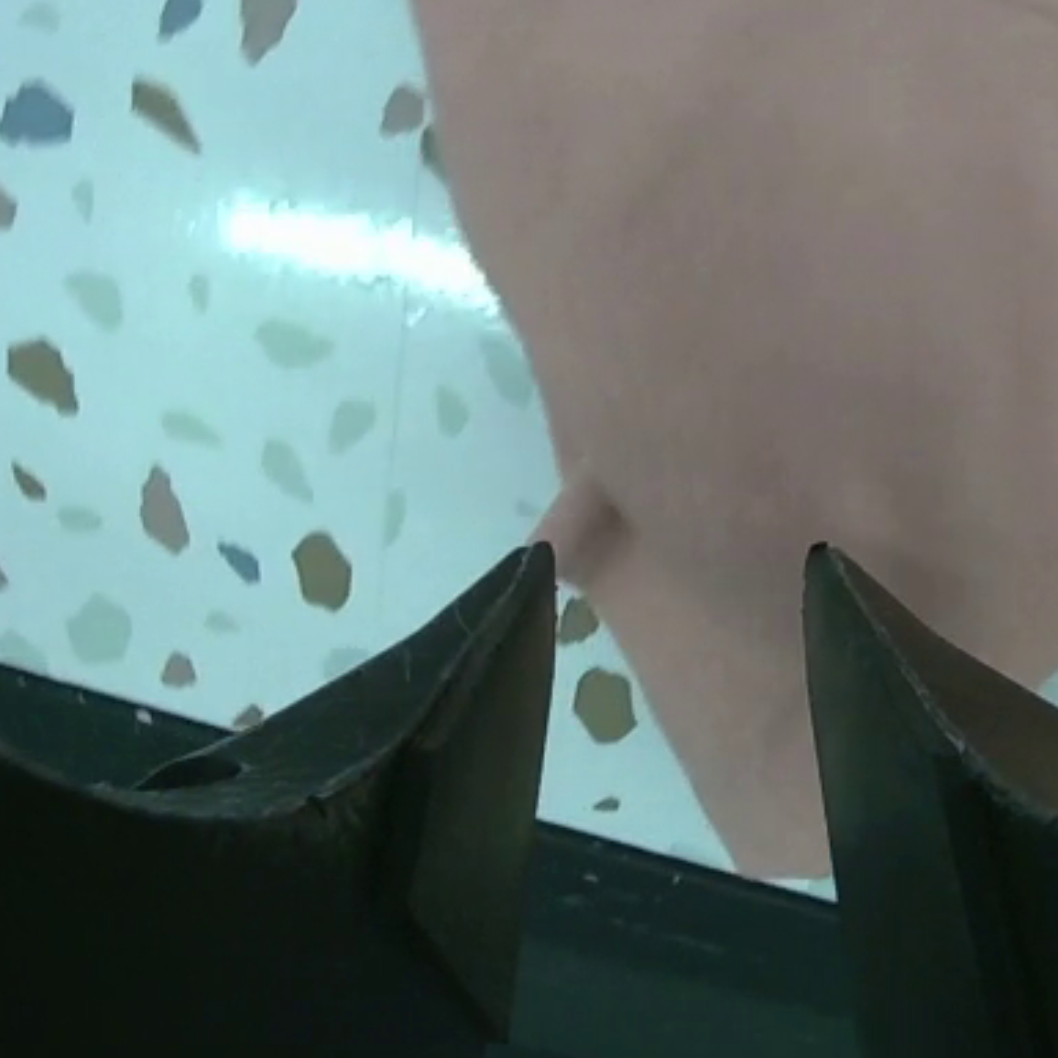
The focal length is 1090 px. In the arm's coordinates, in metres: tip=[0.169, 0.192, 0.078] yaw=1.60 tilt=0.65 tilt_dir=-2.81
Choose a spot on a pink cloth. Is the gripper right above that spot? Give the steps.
Pink cloth: pixel (998, 179)
Where the gripper would land: (758, 448)
Gap right in the picture ≈ 0.043 m
Gap up in the picture ≈ 0.052 m
Picture right, in the arm's axes = (cos(yaw), sin(yaw)) = (cos(1.60), sin(1.60)) = (-0.029, 1.000)
Picture up, in the arm's axes = (-sin(yaw), cos(yaw)) = (-1.000, -0.029)
Move = gap right * picture right + gap up * picture up = 0.043 * (-0.029, 1.000) + 0.052 * (-1.000, -0.029) = (-0.053, 0.041) m
Goal = tip + move = (0.169, 0.192) + (-0.053, 0.041) = (0.116, 0.233) m
Distance to move = sqrt((-0.053)^2 + 0.041^2) = 0.067 m
Lined up (within 0.02 m)? 0.067 >= 0.02, so no
